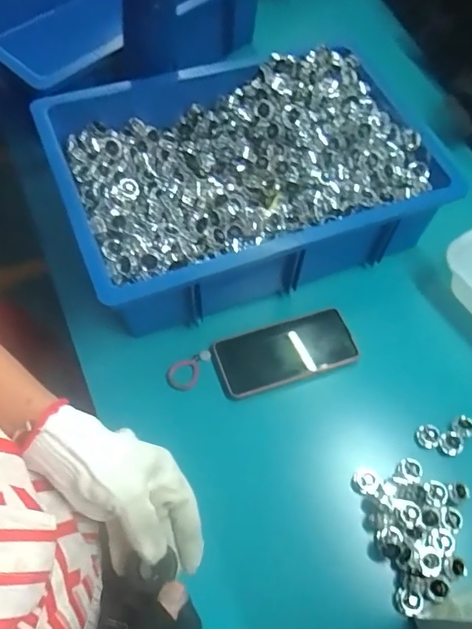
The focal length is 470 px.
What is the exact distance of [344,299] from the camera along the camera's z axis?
66.4 cm

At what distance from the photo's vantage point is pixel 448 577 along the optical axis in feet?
1.444

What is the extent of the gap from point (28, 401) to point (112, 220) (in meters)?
0.291

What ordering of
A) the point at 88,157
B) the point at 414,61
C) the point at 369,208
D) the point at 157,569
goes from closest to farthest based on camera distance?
the point at 157,569, the point at 369,208, the point at 88,157, the point at 414,61

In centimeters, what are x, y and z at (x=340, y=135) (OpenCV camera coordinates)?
(14.2, -23.4, 65.9)

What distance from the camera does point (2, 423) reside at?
1.104 ft

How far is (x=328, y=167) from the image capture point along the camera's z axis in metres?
0.642

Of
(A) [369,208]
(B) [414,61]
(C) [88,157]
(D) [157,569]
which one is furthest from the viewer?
(B) [414,61]

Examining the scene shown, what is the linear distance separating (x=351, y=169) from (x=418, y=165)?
87 millimetres

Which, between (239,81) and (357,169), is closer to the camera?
(357,169)

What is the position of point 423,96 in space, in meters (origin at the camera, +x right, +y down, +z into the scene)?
(0.339, -0.384, 0.888)

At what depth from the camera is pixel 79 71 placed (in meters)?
0.693

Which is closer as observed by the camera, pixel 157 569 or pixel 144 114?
pixel 157 569

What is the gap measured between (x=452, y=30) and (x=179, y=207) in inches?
26.68

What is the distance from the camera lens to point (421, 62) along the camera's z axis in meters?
0.947

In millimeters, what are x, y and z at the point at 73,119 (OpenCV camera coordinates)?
(-209, -247, 663)

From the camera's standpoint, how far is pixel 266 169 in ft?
2.158

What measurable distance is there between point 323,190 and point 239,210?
4.40 inches

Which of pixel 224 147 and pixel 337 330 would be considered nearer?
pixel 337 330

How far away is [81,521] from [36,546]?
0.263 ft

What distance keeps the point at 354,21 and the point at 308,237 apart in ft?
2.572

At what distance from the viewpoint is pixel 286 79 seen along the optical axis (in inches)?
27.57

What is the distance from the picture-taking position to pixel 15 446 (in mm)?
330
